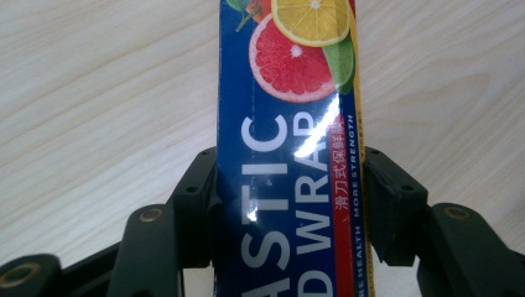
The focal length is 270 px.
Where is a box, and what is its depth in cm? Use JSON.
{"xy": [294, 251], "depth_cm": 7.7}
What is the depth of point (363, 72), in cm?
16.5
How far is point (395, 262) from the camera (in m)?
0.076
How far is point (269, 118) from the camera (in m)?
0.084
